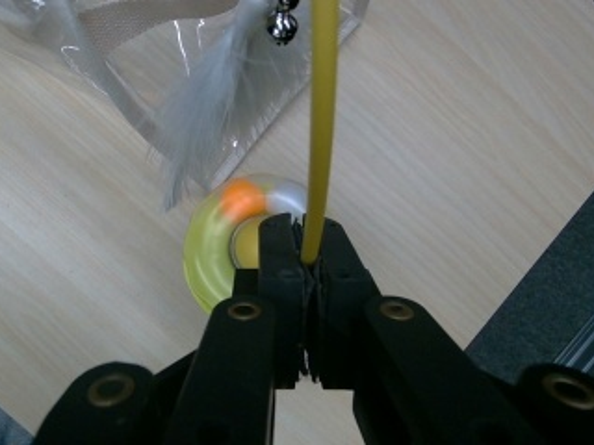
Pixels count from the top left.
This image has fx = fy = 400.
Query: Distance of the point at [25, 117] from the lens (mm)? Just the number.
Result: 303
Query: So how far away from us is the point at [223, 138] in this picture (mm)? Just the number.
Result: 324
Query: Quick one: the point at [490, 353] or the point at [528, 121], which is farther out from the camera?
Result: point at [490, 353]
